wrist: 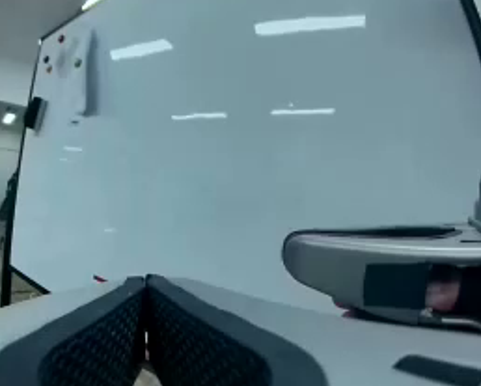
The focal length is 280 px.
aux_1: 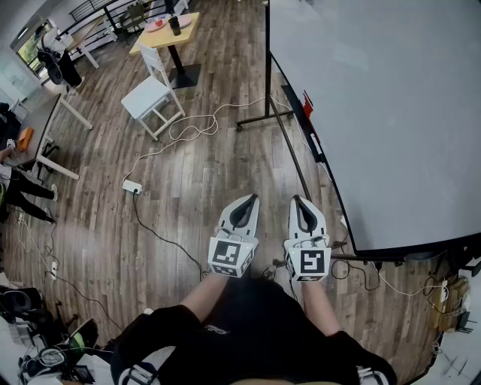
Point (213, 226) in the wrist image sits 47.5 centimetres from the camera.
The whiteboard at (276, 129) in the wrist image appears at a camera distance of 44.1 centimetres.
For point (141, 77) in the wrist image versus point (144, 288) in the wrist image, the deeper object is point (141, 77) in the wrist image.
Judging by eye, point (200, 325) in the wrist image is 8.5 centimetres from the camera.
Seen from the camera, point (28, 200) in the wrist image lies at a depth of 72.6 centimetres.
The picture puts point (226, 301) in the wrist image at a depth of 10.0 centimetres.
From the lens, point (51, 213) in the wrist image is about 66.4 centimetres away.
